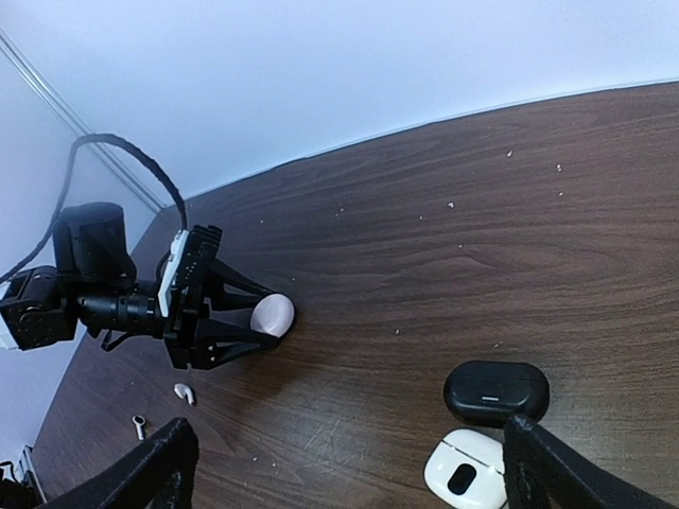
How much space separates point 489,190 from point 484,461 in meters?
0.241

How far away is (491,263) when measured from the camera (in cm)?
27.1

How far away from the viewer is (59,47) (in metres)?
0.511

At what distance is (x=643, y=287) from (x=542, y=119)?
9.11 inches

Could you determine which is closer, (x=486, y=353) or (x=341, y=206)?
(x=486, y=353)

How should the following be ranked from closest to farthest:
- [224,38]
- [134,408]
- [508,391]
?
1. [508,391]
2. [134,408]
3. [224,38]

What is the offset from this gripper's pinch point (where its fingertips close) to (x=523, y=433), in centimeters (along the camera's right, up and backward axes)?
(4.6, 0.6, 1.2)

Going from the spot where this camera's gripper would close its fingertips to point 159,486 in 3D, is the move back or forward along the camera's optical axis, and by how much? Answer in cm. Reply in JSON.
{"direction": "back", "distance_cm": 2.5}

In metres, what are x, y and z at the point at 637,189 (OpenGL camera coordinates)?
(0.245, 0.053, -0.229)

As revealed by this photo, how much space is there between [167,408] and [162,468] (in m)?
0.357

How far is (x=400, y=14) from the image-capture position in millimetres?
362

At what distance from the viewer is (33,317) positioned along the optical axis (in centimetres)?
23.9

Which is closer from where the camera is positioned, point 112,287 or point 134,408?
point 112,287

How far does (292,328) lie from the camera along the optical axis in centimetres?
34.1

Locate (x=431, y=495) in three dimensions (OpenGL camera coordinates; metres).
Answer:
(0.054, -0.151, -0.184)

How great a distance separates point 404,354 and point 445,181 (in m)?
0.188

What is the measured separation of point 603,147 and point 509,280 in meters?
0.173

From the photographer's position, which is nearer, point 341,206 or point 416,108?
point 341,206

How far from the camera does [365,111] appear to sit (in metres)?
0.492

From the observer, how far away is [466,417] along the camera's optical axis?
19.3 cm

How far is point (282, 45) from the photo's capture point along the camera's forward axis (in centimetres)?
43.8

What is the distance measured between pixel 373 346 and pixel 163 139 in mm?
641

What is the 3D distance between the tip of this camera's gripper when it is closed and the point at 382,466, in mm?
152

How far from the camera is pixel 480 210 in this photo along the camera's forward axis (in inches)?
12.22

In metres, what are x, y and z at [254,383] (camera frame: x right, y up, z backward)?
(-0.086, -0.125, -0.320)

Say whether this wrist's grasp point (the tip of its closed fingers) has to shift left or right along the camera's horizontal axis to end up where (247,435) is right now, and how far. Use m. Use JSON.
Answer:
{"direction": "left", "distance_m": 0.087}

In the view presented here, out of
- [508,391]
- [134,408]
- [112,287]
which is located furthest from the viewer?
[134,408]
